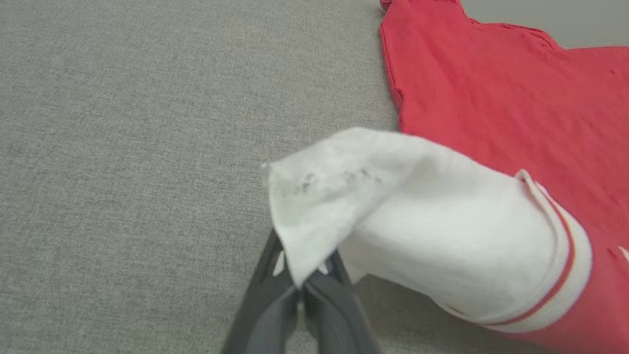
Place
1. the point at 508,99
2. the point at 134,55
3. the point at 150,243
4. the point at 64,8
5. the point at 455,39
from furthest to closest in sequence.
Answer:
the point at 455,39
the point at 508,99
the point at 64,8
the point at 134,55
the point at 150,243

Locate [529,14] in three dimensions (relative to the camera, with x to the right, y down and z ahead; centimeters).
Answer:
(37.0, -27.9, 67.5)

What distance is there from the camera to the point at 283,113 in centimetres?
22.2

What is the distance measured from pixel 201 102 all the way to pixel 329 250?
6.34 inches

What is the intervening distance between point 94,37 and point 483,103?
0.273 meters

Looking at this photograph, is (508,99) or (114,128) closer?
(114,128)

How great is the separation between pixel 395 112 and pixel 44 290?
21.4 cm

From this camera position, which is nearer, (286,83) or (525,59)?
(286,83)

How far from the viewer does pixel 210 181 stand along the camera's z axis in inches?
7.02

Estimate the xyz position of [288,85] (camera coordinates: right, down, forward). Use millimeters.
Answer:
(-17, -59, 242)

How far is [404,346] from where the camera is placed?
15.3cm

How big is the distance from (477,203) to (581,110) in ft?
0.864

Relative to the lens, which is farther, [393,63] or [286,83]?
[393,63]

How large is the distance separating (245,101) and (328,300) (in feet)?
0.561

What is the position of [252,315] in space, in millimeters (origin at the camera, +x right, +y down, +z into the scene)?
(-12, 26, 67)

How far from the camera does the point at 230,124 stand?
0.206m

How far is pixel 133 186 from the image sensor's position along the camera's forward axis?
0.167 meters

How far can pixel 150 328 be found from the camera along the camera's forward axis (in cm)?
13.3

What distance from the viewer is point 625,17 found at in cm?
67.5

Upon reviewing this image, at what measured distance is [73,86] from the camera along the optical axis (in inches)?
7.82

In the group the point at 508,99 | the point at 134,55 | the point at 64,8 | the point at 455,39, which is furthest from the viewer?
the point at 455,39

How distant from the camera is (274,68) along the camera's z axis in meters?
0.252

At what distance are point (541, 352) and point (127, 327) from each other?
0.586 feet
